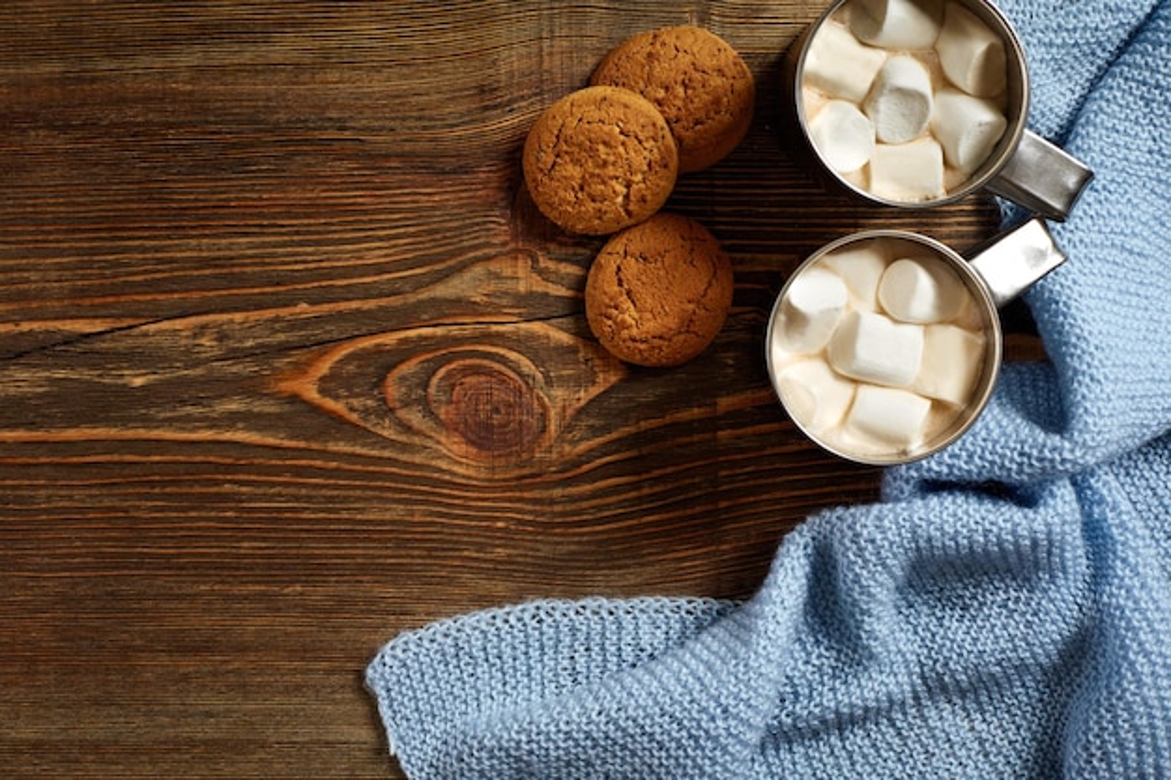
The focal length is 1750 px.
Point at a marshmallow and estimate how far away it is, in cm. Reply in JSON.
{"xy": [889, 416], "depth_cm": 62.9}
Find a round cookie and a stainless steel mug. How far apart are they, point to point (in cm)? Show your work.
Round cookie: pixel (687, 88), depth: about 65.3 cm
Stainless steel mug: pixel (896, 339), depth: about 62.3 cm
Offset in the image plane: about 11.9 cm
Depth offset = 65.3 - 62.3 = 3.0 cm
Distance = sqrt(offset in the image plane^2 + depth offset^2) = sqrt(11.9^2 + 3.0^2) = 12.3 cm
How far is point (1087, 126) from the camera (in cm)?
65.7
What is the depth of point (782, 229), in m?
0.680
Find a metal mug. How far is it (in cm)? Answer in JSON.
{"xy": [983, 317], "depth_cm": 62.5}
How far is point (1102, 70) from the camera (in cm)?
66.5
